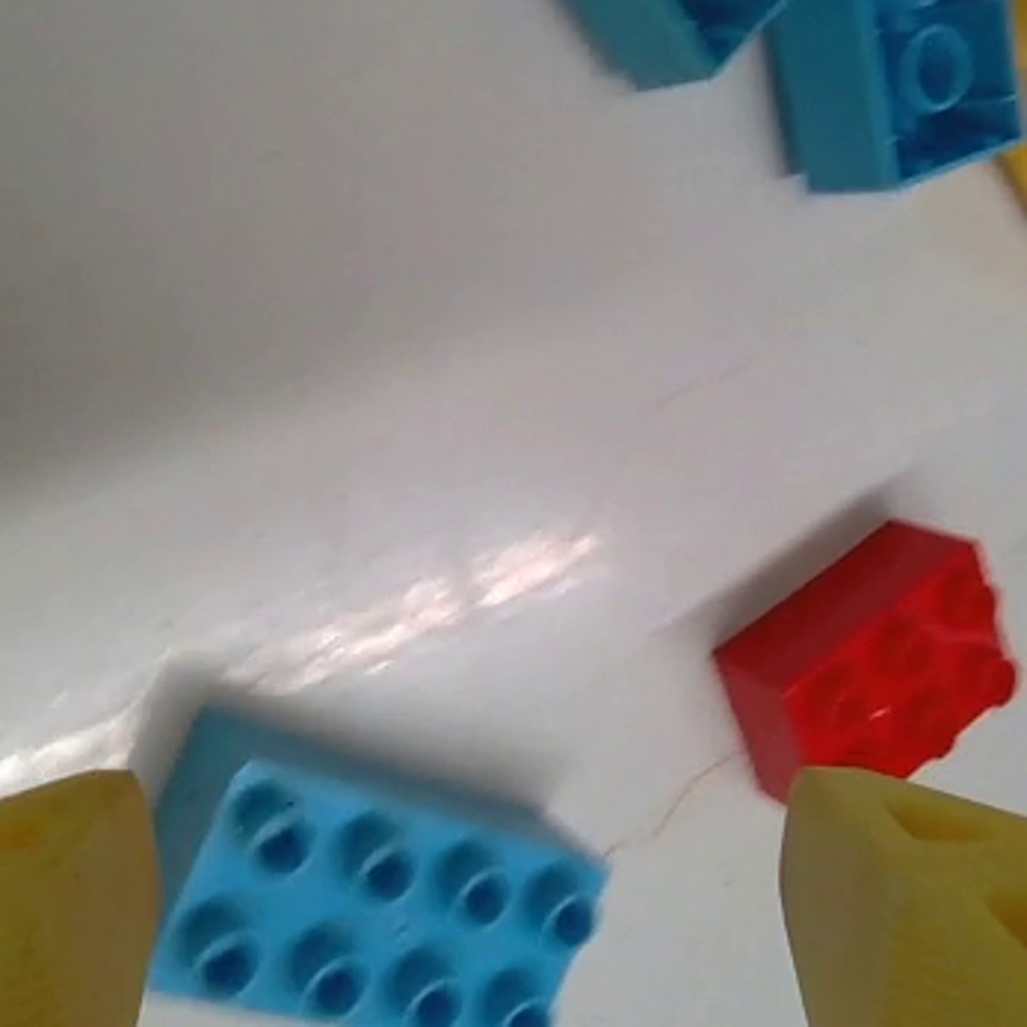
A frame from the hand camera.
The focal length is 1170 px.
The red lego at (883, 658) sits 19 centimeters from the camera.
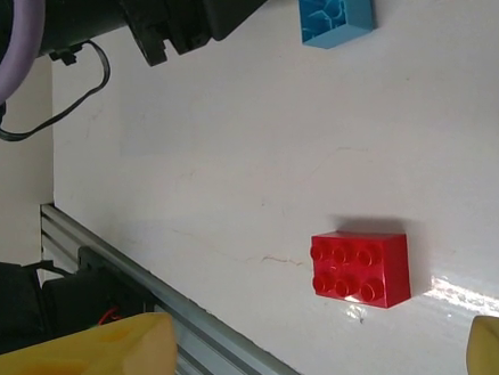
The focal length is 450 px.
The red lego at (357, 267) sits 22 centimeters from the camera.
